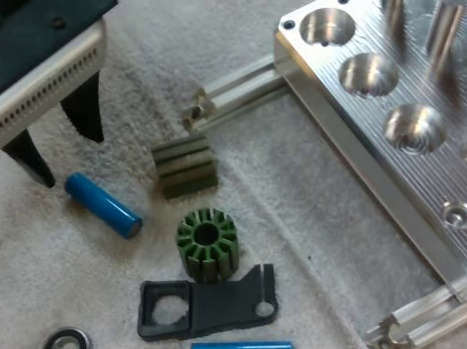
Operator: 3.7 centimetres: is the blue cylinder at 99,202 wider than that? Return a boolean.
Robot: false
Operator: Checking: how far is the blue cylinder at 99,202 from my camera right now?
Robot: about 42.3 centimetres
